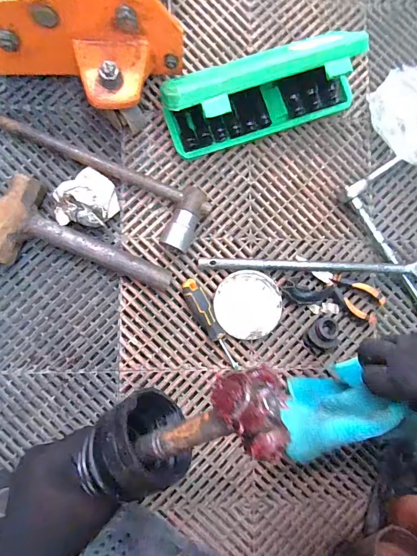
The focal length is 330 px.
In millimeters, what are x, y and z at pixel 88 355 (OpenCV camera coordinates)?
(-178, 115, 490)

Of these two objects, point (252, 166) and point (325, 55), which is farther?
point (252, 166)

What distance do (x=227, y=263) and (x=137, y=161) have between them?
21.5 centimetres

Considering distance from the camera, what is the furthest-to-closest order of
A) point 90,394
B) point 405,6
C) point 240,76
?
1. point 405,6
2. point 90,394
3. point 240,76

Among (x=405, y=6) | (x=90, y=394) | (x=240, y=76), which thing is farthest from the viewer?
(x=405, y=6)

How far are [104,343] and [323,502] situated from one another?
0.411 meters

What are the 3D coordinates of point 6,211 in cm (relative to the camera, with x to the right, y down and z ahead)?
(-27.7, -9.1, 45.3)

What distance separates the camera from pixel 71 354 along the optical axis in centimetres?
48.9

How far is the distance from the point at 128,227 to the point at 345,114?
0.400m

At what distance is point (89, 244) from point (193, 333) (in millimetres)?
200

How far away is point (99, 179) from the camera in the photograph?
0.502 metres

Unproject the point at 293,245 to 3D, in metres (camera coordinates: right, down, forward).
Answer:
(0.135, -0.052, 0.526)

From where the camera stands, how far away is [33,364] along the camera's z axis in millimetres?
484

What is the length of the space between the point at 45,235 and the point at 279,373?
0.402m

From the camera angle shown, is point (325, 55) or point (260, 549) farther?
point (260, 549)

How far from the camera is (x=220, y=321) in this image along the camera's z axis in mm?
495

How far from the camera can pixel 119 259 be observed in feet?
1.529

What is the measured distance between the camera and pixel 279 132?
1.748 ft

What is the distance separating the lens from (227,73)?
43.3cm

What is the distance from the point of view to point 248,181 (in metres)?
0.526

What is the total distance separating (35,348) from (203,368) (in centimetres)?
24.9

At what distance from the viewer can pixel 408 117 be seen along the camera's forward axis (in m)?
0.516
